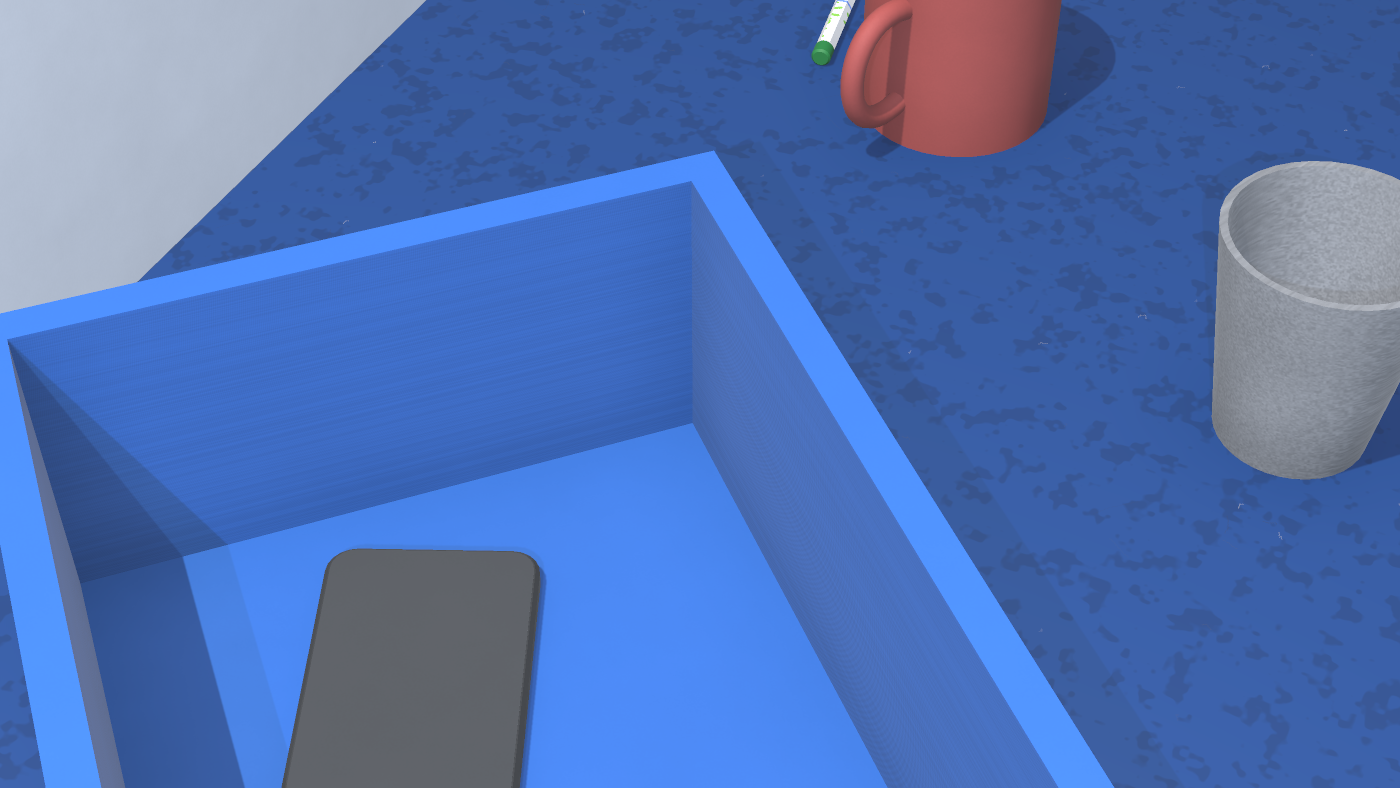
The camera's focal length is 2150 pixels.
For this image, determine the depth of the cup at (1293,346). 75.3cm
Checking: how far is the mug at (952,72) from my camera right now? 92.1cm
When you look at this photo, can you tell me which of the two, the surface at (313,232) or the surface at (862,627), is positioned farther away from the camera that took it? The surface at (313,232)
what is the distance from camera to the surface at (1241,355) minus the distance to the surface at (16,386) 10.8cm
